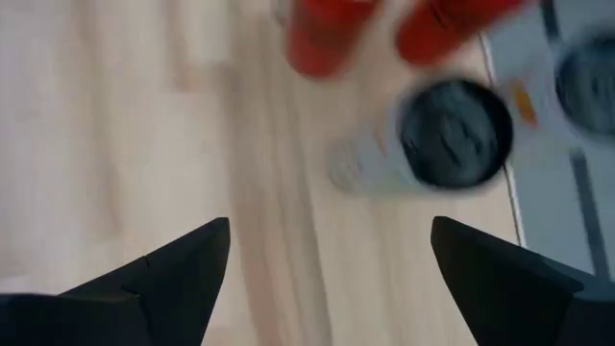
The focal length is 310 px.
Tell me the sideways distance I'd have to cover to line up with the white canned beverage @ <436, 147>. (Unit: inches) Right 2 in.
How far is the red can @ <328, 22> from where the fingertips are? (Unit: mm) 137 mm.
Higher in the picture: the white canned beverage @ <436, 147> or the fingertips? The white canned beverage @ <436, 147>.
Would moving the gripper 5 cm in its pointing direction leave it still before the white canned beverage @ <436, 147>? No.
